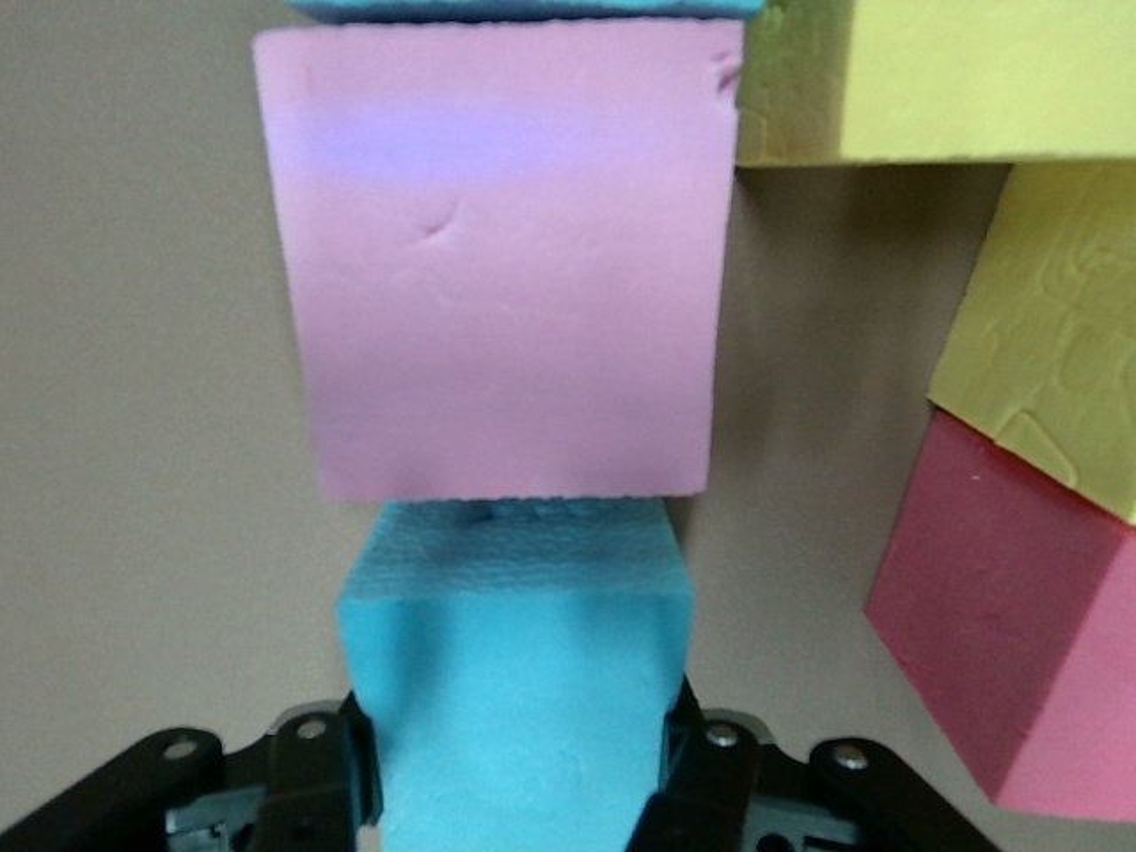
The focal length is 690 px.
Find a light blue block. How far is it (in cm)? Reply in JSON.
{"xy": [515, 629], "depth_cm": 11.1}
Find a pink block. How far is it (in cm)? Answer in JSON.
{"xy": [503, 194], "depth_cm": 8.7}
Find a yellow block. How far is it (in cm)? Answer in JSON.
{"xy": [849, 80], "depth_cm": 8.3}
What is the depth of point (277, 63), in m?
0.082
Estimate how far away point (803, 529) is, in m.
0.173
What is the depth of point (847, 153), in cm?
8.6
